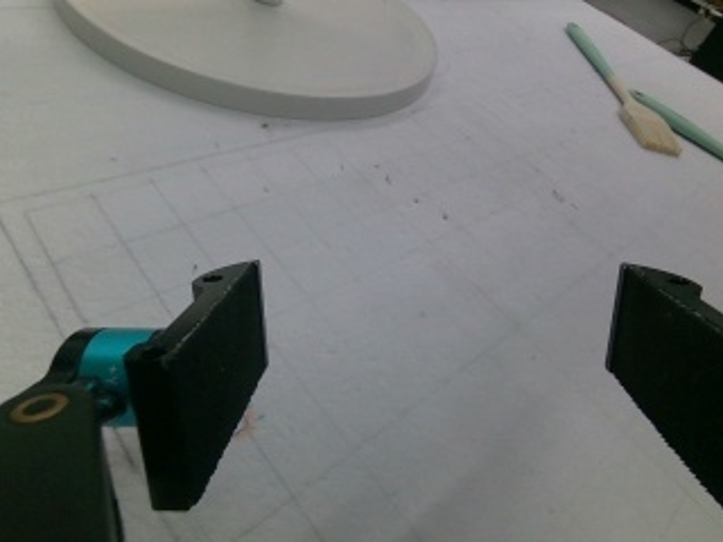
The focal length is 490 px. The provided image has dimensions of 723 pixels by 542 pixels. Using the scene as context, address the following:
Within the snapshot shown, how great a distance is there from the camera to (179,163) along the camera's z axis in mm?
192

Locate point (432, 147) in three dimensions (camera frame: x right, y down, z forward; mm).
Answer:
(36, -62, 246)

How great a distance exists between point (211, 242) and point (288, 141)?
7.1cm

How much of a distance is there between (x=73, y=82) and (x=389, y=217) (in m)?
0.142

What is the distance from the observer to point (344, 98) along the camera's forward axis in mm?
234

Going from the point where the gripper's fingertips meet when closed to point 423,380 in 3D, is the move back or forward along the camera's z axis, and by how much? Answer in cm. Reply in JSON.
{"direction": "forward", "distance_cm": 4.1}

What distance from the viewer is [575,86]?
0.355 meters

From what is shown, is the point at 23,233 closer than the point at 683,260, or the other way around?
the point at 23,233

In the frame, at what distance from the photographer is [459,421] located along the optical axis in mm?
147

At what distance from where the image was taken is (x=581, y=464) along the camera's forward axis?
147 millimetres

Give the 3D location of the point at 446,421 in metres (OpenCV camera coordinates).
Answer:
(0.025, 0.045, 0.145)

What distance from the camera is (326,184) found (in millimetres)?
206

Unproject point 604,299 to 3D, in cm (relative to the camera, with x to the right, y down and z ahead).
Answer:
(10.3, 1.2, 20.1)

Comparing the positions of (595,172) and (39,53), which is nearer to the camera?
(39,53)

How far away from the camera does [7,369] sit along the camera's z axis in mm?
127

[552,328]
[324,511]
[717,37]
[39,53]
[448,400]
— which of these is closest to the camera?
[324,511]

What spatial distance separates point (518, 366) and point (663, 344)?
0.274 ft

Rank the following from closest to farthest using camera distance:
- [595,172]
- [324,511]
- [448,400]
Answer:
[324,511]
[448,400]
[595,172]

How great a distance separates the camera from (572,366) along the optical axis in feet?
0.564

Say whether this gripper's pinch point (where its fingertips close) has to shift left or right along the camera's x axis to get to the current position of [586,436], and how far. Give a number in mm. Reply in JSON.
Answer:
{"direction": "right", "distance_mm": 56}

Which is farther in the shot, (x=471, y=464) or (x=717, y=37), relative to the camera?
(x=717, y=37)

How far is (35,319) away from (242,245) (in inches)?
2.48

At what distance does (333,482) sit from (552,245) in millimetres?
147

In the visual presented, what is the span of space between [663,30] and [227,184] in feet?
10.441

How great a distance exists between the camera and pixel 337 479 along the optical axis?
0.127 meters

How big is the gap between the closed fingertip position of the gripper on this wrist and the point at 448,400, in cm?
5.1

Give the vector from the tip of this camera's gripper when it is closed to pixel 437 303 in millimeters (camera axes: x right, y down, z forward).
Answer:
(11, 4, 64)
